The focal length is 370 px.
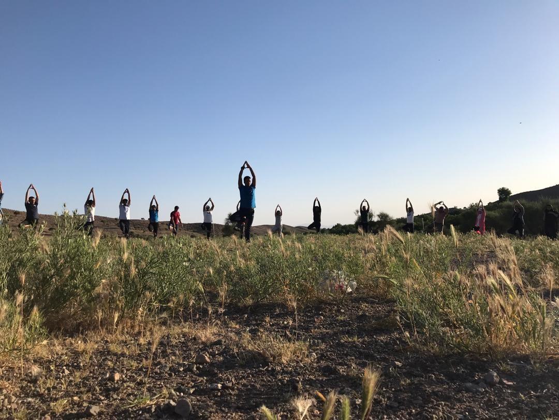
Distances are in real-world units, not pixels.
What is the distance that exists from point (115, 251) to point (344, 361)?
12.9 ft

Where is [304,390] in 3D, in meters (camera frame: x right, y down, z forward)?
(0.14, 1.06, 2.18)

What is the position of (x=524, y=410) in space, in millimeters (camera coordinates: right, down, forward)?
(1256, 1026, 1901)

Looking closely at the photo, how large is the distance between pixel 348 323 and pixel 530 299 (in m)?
1.52

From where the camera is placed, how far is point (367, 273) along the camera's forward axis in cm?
502

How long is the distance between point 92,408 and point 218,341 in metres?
1.25

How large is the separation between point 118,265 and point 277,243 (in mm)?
2624

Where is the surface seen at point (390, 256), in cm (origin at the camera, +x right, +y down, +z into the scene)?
(163, 68, 546)

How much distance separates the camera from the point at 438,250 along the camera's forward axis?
3.69 metres

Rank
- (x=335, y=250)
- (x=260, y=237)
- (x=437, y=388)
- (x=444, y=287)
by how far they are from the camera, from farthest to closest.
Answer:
(x=260, y=237)
(x=335, y=250)
(x=444, y=287)
(x=437, y=388)

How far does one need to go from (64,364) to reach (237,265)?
8.54 ft

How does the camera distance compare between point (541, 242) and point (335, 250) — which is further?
point (541, 242)

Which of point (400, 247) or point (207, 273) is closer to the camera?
point (400, 247)

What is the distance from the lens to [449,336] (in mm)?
2701

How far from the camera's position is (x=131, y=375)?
236 cm

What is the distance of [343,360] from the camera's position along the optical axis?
104 inches

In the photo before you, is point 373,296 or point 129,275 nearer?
point 129,275

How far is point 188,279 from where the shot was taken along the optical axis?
4199 mm

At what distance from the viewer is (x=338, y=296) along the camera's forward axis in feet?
14.0

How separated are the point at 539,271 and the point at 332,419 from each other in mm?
4849

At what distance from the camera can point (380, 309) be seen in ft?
13.0

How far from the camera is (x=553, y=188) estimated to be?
41.2 metres

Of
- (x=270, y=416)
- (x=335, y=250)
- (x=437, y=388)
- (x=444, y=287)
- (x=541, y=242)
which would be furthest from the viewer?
(x=541, y=242)
